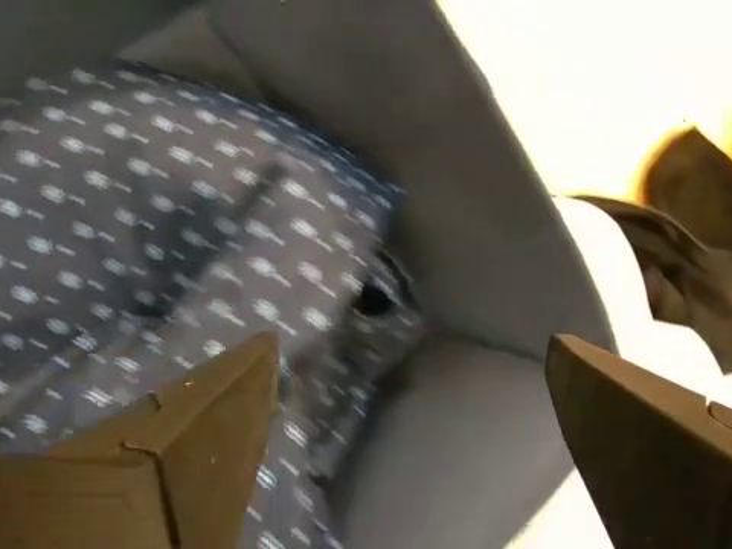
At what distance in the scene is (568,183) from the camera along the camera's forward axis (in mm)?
339

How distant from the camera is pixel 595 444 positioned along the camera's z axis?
8.6 cm

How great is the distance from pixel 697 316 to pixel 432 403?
214mm

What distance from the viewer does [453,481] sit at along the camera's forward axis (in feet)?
0.687

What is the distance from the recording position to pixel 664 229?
326mm

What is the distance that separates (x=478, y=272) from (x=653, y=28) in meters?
0.273

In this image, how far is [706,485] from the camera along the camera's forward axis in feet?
0.204

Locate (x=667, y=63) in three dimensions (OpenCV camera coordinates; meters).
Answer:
(0.224, -0.157, 0.362)

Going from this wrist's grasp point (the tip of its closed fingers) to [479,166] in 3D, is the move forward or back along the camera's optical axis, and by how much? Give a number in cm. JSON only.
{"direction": "forward", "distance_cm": 8.4}

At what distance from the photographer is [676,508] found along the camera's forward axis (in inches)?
2.66

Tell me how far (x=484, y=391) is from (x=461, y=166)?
0.342 feet

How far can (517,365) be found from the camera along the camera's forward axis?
0.232m

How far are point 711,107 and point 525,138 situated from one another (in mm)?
173

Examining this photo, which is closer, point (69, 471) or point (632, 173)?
point (69, 471)

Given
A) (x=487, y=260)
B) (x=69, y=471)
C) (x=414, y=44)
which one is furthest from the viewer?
(x=487, y=260)

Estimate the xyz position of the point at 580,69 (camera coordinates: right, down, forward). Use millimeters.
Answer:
(148, -142, 339)

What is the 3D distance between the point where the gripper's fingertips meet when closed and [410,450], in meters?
0.136

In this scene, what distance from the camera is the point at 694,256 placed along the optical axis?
0.334m

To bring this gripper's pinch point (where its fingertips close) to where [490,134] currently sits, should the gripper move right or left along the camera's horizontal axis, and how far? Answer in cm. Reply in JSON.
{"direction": "right", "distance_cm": 3.5}

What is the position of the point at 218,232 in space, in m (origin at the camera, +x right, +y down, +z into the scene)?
(-0.060, -0.017, 0.201)

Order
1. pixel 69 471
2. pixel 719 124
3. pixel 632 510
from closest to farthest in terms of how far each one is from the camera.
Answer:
pixel 69 471 → pixel 632 510 → pixel 719 124

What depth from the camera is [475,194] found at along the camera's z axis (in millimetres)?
203

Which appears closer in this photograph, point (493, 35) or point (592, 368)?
point (592, 368)

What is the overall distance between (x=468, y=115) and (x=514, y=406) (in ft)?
0.410

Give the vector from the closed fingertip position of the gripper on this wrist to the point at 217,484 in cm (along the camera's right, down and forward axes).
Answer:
(-3.3, 1.2, -3.5)

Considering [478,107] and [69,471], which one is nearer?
[69,471]
